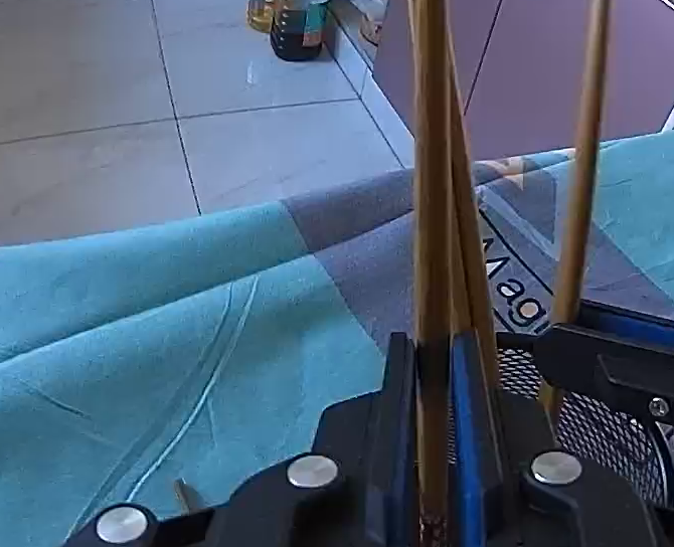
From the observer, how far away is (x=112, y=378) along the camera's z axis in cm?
24.2

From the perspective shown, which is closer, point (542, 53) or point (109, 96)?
point (542, 53)

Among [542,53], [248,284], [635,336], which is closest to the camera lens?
[635,336]

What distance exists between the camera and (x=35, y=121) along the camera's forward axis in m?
1.40

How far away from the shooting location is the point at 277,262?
29.4 cm

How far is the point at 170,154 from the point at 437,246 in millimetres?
1353

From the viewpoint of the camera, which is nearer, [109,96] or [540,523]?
[540,523]

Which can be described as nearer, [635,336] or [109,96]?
[635,336]

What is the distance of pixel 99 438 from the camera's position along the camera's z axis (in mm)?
228

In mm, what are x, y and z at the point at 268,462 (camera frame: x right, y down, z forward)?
(-28, 74, 236)

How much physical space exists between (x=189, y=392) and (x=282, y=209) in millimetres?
108

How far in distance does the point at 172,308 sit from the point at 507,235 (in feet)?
0.59

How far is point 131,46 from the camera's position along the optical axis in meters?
1.66

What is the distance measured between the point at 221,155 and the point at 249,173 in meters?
0.09

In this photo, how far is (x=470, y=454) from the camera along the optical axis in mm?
84

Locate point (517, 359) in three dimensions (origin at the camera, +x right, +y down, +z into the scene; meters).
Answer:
(0.050, 0.025, 0.168)

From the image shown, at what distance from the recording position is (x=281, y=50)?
1.70 meters

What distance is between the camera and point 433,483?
0.381 ft

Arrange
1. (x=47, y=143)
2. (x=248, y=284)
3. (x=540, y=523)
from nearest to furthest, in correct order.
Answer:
(x=540, y=523)
(x=248, y=284)
(x=47, y=143)

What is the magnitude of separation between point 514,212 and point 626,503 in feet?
0.94

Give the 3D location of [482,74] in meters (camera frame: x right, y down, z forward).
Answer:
(0.259, -0.358, 1.058)

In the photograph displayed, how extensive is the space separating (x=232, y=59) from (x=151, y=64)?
0.776ft

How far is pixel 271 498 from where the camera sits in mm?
79
